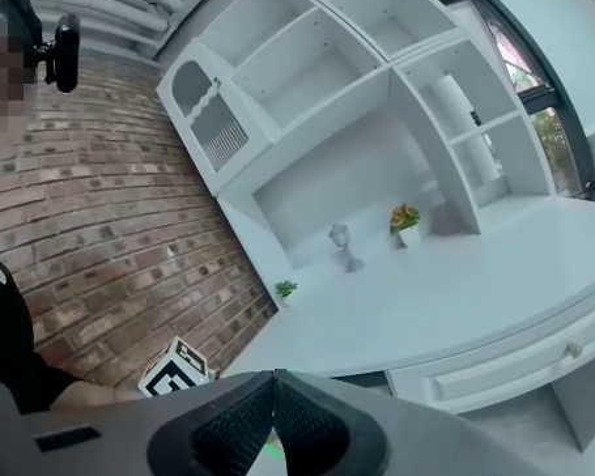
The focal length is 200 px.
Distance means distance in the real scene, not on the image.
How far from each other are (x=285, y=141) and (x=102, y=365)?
2.687ft

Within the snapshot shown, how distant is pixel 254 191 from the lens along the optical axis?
3.181ft

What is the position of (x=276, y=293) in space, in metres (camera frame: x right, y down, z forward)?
(-0.079, 0.213, 0.737)

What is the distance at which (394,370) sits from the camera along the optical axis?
0.801 feet

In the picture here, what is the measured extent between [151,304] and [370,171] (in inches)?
36.86

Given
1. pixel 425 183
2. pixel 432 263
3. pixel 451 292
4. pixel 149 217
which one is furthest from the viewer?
pixel 425 183

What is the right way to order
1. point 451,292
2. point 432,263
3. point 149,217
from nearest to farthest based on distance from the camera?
point 451,292 → point 432,263 → point 149,217

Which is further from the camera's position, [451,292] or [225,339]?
[225,339]

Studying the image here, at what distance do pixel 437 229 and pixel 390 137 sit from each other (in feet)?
1.341

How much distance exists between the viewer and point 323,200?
902mm

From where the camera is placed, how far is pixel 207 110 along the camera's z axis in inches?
25.88

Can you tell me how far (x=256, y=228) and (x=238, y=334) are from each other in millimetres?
449

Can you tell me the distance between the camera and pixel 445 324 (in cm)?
25.5

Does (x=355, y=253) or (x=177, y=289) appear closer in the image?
(x=177, y=289)

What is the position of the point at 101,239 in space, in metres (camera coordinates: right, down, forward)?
(-0.546, -0.019, 0.407)

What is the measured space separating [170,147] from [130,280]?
2.275 ft

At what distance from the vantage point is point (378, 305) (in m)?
0.425

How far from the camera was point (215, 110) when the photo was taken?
64.9 centimetres

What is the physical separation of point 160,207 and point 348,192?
75.7cm

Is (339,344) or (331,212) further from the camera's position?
(331,212)

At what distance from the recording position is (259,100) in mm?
796

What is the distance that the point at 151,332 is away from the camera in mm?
413

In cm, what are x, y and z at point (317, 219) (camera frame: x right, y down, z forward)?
(9.0, -8.8, 92.3)
